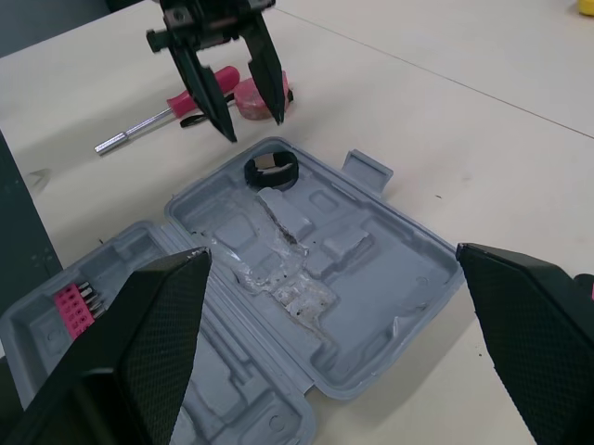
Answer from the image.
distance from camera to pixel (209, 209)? 29.7 centimetres
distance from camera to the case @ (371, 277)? 23.8 centimetres
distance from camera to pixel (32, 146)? 40.2 centimetres
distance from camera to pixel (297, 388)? 19.0 centimetres
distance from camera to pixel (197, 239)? 27.2 centimetres
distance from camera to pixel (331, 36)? 46.7 centimetres
